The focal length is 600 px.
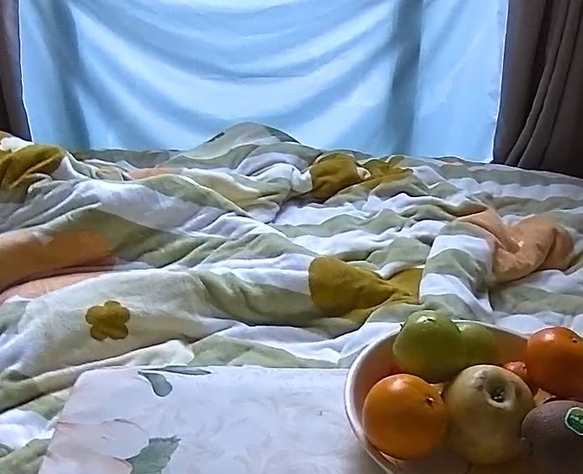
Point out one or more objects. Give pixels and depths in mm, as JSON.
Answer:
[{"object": "pale blue sheet", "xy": [250, 44], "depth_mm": 1535}, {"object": "rumpled quilt", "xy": [137, 279], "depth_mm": 868}]

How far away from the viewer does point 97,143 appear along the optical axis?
5.392ft

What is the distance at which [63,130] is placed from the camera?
5.321 feet

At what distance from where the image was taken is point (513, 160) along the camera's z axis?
152.5 centimetres

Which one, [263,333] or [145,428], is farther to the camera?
[263,333]

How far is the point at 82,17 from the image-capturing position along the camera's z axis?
1.48 m

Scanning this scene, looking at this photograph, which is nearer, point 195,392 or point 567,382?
point 567,382

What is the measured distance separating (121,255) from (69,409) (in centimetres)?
55.0

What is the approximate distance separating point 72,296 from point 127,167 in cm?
52.7

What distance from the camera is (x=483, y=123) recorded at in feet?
5.34

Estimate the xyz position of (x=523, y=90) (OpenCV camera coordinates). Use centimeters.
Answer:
(57.4, -40.1, 143.5)

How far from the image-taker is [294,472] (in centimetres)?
38.9

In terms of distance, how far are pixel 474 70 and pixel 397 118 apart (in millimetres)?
252

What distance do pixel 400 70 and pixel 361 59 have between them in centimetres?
11.0

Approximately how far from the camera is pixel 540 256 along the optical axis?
0.99 m

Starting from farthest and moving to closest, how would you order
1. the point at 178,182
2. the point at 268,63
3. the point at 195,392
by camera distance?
the point at 268,63
the point at 178,182
the point at 195,392

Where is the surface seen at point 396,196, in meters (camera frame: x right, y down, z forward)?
(0.207, -0.084, 1.193)

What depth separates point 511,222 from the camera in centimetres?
115.3
